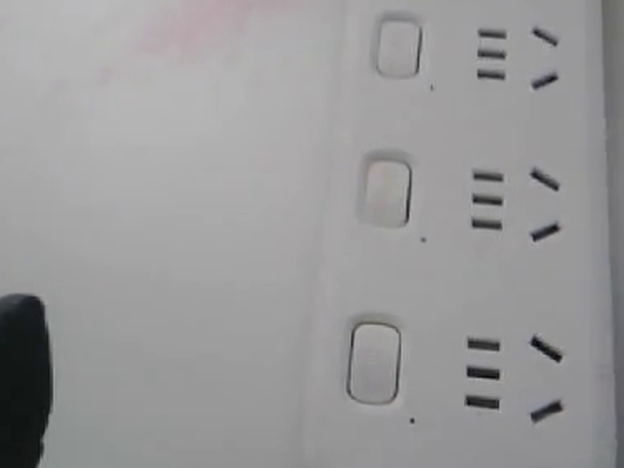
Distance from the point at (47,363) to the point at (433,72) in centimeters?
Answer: about 12.9cm
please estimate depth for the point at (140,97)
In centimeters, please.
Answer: about 24.9cm
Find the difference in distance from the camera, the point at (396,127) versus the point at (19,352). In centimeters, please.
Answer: about 9.6cm
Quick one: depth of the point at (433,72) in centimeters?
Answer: about 21.3cm
